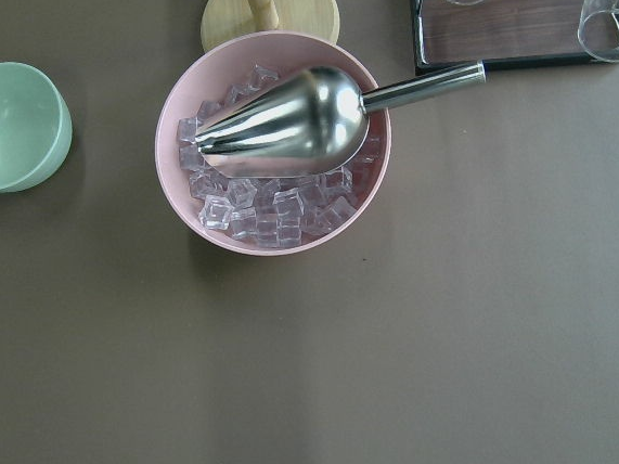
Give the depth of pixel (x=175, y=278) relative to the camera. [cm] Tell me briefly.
Estimated at 49.8 centimetres.
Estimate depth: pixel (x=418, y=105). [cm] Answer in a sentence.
The camera is 51.0 centimetres from pixel (x=418, y=105).
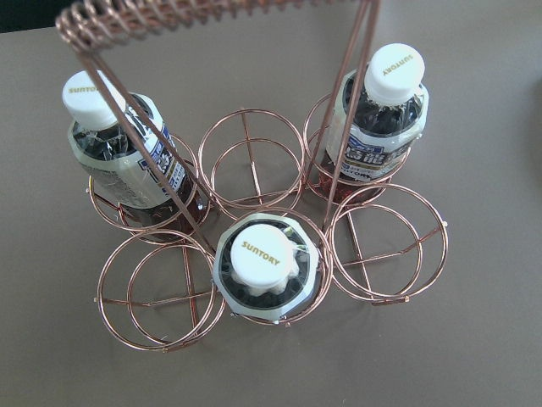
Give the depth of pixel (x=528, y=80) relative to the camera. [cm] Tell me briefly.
Estimated at 47.4 centimetres.
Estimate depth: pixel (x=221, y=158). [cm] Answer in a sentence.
The camera is 45.0 centimetres from pixel (x=221, y=158).
